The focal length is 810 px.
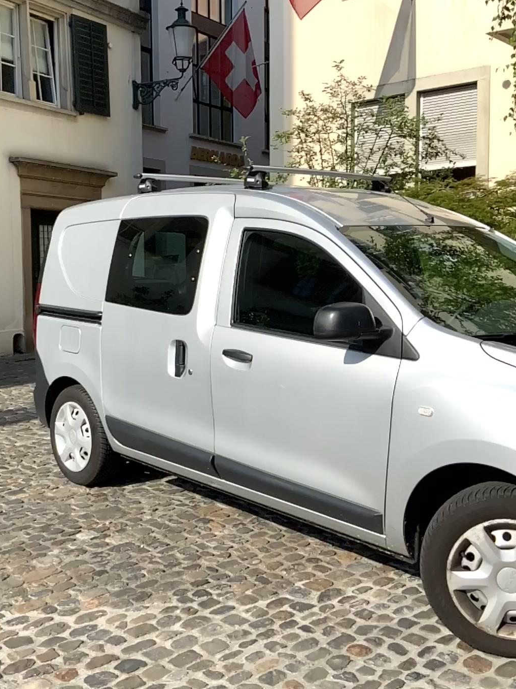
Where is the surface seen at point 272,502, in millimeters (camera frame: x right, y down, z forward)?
(71, 793, 4082)

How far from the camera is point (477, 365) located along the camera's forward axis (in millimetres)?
2885

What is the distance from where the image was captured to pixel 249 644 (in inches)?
116

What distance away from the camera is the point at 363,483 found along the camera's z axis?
3.22m

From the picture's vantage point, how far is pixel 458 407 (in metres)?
2.86

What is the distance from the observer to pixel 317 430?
3.37m

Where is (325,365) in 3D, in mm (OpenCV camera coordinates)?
(276, 87, 3321)

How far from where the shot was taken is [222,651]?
2885mm

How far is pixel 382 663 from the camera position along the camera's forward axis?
9.17 ft

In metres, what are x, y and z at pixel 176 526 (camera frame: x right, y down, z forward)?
(-0.41, 0.92, 4.13)

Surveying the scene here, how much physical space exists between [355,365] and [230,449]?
34.4 inches

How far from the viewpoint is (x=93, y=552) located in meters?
3.79

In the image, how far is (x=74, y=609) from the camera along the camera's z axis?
3.21m
